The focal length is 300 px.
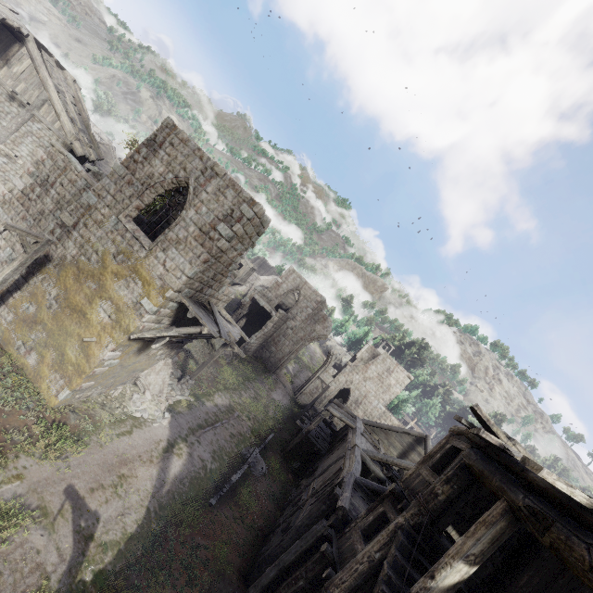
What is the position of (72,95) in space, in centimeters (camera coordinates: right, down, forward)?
(-1640, -1470, 2173)

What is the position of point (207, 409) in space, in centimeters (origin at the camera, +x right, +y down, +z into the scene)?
(-581, 731, 1925)

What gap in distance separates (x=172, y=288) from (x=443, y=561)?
1108cm

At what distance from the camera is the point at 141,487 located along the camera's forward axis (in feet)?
38.0

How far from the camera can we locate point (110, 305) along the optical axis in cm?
1180

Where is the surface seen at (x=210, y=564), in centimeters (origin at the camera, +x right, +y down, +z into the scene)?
(-331, 1036, 1145)

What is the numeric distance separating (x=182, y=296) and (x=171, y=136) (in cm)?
691

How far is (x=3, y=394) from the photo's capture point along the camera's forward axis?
1043cm

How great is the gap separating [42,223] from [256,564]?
17976mm

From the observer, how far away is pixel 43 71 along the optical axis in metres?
17.9

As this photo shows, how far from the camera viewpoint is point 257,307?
33969 mm

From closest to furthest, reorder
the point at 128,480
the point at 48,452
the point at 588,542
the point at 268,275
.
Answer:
the point at 588,542, the point at 48,452, the point at 128,480, the point at 268,275

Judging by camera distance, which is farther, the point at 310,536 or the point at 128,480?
the point at 128,480

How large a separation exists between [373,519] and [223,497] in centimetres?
880

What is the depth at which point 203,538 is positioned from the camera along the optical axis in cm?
1207

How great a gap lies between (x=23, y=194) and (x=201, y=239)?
10278 millimetres

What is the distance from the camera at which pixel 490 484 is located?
242 inches

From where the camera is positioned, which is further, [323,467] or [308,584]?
[323,467]

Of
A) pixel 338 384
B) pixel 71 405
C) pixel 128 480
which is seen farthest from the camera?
pixel 338 384

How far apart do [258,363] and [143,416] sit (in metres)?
19.6

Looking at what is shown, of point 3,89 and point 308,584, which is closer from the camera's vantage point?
point 308,584

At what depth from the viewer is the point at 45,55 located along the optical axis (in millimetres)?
18859

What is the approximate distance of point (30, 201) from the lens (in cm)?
1441
